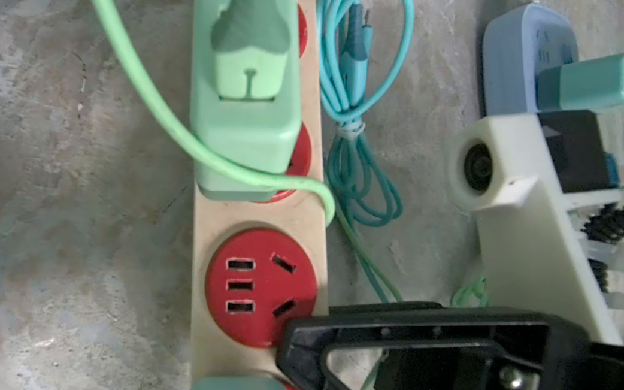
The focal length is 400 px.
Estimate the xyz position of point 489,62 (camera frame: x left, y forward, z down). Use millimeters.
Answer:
(-123, 327, -88)

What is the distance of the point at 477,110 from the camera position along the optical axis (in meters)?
0.33

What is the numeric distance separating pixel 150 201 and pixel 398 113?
0.560ft

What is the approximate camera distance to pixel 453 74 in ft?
1.03

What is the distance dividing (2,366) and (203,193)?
9.4 cm

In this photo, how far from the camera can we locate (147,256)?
0.16 m

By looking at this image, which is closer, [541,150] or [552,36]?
[541,150]

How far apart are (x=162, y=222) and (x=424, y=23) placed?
22.1cm

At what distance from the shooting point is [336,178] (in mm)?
229

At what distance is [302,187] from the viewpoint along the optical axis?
0.415 ft

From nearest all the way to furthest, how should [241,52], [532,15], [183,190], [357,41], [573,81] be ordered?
[241,52] → [183,190] → [357,41] → [573,81] → [532,15]

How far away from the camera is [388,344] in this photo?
0.14 meters

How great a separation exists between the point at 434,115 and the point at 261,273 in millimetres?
205

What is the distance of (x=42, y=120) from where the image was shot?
0.14 meters

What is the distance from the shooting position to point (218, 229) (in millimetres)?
133

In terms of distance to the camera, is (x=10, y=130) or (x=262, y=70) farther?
(x=10, y=130)

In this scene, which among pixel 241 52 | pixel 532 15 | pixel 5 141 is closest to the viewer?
pixel 241 52

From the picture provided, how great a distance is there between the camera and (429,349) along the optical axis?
15.3 centimetres

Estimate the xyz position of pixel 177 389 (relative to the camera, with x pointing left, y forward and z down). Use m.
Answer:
(0.060, 0.166, 0.081)

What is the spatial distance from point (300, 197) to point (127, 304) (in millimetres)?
84

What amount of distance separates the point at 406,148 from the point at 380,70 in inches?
1.92

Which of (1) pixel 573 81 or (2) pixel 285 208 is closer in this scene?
(2) pixel 285 208

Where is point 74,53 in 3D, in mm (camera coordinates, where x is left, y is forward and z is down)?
(94, 147, -52)
